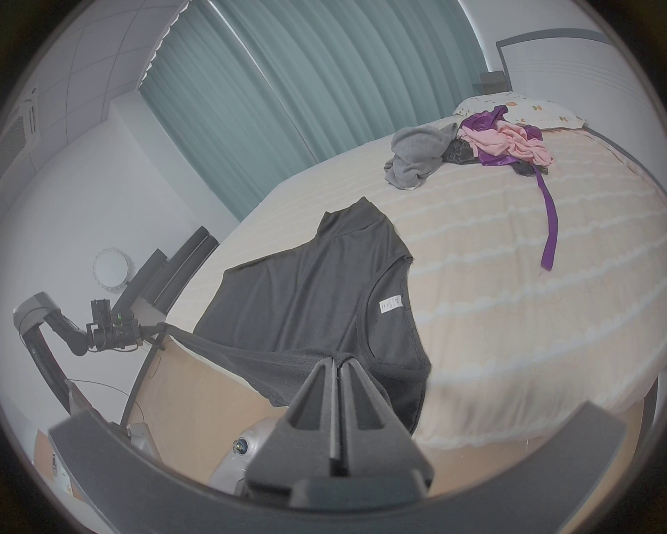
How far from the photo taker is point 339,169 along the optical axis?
0.86 metres

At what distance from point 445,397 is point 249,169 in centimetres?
237.7

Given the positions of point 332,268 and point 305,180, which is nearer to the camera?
point 332,268

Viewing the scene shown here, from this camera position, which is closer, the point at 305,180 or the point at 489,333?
the point at 489,333

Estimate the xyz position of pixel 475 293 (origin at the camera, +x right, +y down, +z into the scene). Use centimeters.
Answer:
(17.7, 3.3, 18.6)

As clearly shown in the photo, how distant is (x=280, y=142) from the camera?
1520mm

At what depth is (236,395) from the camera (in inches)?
29.51

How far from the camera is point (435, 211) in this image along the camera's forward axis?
12.45 inches

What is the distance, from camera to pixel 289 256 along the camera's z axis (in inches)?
17.87

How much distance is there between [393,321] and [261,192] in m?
2.31

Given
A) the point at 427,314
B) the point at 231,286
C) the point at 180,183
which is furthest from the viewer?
the point at 180,183

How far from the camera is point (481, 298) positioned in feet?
0.58

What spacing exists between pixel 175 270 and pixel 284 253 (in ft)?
7.25

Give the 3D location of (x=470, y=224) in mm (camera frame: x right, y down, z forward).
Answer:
(232, -72, 254)

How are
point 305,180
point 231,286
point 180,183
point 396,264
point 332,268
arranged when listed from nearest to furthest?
point 396,264 → point 332,268 → point 231,286 → point 305,180 → point 180,183

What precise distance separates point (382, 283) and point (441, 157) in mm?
455

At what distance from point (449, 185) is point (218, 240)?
269.6 centimetres

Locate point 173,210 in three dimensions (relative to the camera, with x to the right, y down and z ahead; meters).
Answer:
(-2.049, -0.723, 1.773)

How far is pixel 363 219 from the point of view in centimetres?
39.0

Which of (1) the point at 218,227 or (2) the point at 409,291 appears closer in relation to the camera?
(2) the point at 409,291

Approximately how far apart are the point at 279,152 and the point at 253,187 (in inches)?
25.58

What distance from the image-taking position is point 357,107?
1163 millimetres

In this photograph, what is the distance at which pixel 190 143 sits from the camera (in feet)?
5.28
